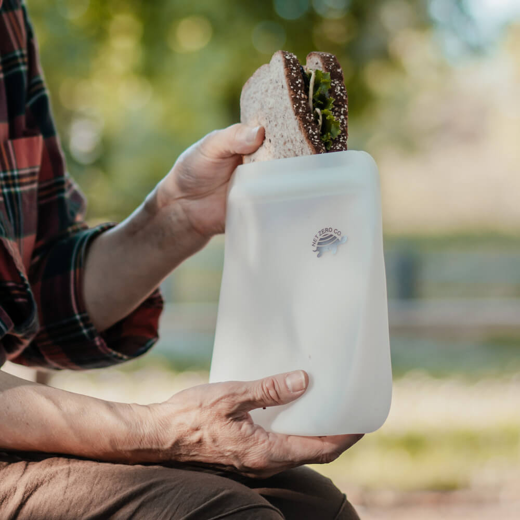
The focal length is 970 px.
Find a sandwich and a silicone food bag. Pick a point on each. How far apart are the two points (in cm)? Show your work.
Sandwich: at (296, 106), depth ≈ 77.8 cm
Silicone food bag: at (307, 291), depth ≈ 74.3 cm
Difference in the image plane ≈ 14.7 cm
Depth difference = 77.8 - 74.3 = 3.5 cm
Straight-line distance = √(difference in the image plane² + depth difference²) = √(14.7² + 3.5²) = 15.1 cm
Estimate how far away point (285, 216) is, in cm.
75.4
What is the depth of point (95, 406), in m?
0.696
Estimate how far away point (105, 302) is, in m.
0.897
